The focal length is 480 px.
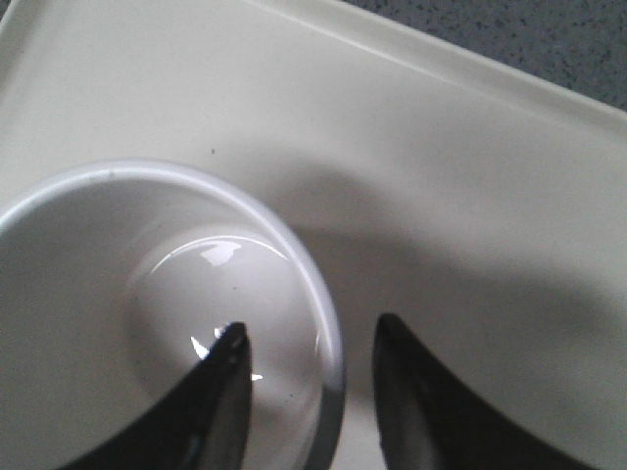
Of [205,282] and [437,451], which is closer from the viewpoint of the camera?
[437,451]

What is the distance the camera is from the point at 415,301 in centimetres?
18.4

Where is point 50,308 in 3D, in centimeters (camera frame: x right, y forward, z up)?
(-7.6, 14.2, -2.5)

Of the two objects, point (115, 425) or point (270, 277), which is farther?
point (270, 277)

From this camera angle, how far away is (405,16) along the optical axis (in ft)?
0.650

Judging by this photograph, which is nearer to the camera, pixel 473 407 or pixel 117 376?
pixel 473 407

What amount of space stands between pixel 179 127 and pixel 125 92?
0.028 m

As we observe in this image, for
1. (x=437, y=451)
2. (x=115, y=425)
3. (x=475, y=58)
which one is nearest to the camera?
(x=437, y=451)

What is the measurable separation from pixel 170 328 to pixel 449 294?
0.107 meters

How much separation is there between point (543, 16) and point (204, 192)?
0.164m

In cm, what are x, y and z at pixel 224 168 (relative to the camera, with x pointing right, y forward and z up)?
(-3.5, 19.5, 2.2)

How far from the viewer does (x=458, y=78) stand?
19.0 cm

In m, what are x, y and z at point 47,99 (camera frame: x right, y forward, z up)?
(-0.109, 0.203, 0.052)

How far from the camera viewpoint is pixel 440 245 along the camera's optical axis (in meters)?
0.186

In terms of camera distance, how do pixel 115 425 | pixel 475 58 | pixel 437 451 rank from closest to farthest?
pixel 437 451
pixel 115 425
pixel 475 58

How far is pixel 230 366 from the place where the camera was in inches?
3.55

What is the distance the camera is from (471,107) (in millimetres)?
190

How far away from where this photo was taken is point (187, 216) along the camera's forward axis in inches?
6.18

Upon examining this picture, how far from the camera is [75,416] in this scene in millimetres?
149

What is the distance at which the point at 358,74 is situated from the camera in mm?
194

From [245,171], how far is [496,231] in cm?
10.0

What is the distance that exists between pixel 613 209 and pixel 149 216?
0.166 m

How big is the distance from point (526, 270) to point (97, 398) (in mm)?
158
